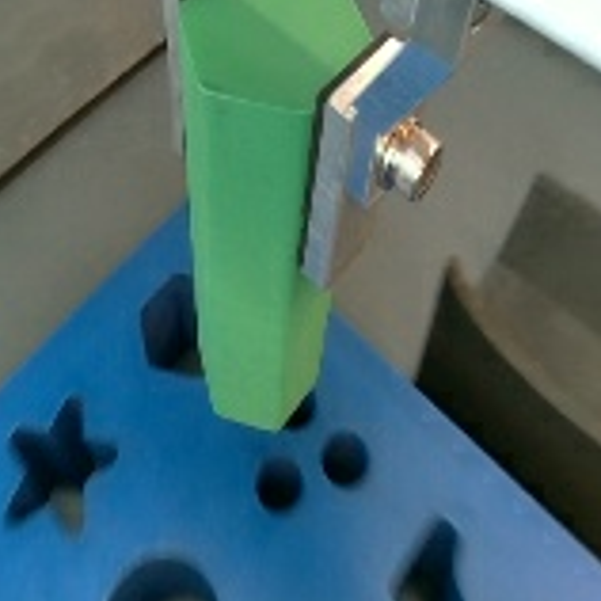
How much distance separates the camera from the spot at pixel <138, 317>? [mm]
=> 264 millimetres.
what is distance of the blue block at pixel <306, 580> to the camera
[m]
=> 0.217 metres.
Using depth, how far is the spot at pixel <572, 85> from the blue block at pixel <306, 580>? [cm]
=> 31.9 centimetres.
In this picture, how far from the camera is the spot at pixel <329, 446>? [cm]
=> 24.7 centimetres.
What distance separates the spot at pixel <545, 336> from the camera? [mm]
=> 319 millimetres.
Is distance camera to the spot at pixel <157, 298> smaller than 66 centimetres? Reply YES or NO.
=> YES.
